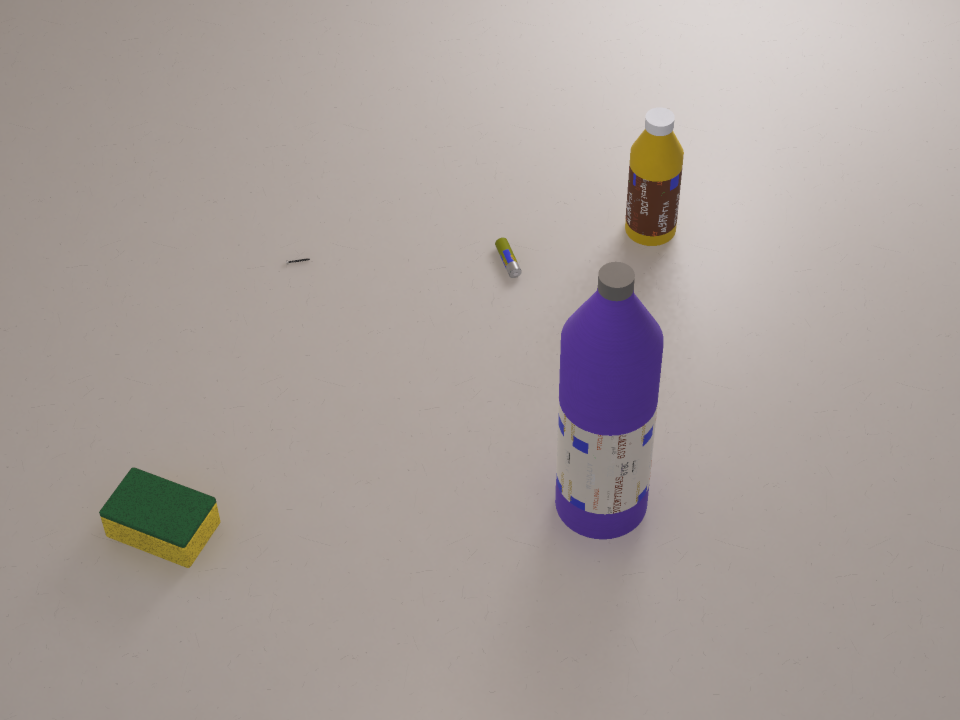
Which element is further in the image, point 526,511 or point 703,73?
point 703,73

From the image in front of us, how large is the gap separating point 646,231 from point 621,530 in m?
0.390

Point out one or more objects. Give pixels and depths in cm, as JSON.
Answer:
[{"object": "bottle", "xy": [607, 408], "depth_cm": 147.4}]

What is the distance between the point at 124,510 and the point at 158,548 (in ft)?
0.156

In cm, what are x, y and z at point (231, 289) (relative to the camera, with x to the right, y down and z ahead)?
(-26.5, -7.5, 183.9)

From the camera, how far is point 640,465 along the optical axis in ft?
5.092

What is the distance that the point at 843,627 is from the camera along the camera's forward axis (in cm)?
155.1

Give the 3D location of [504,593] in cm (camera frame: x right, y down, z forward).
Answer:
(2.2, 21.4, 157.9)

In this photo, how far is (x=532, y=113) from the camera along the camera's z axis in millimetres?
2023

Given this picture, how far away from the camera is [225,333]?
1.797 m

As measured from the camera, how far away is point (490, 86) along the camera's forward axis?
205.6 cm

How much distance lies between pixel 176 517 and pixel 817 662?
0.597 m

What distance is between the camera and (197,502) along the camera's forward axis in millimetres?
1604

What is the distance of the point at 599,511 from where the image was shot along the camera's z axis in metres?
1.585

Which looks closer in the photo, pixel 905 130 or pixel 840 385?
pixel 840 385

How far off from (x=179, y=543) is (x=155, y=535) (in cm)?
2.5

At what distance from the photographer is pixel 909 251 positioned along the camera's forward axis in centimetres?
186.5

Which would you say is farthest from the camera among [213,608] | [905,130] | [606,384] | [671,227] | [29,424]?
[905,130]
